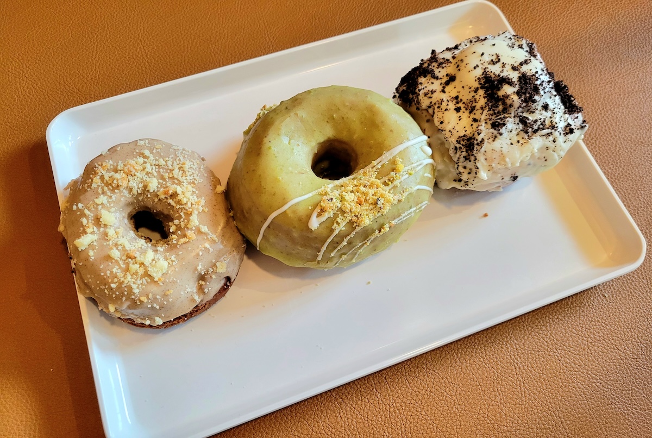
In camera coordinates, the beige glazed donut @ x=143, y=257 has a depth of twenty-five centimetres.
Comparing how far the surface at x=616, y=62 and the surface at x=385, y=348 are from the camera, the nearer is the surface at x=385, y=348.
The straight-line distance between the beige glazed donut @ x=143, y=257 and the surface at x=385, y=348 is twelve centimetres.
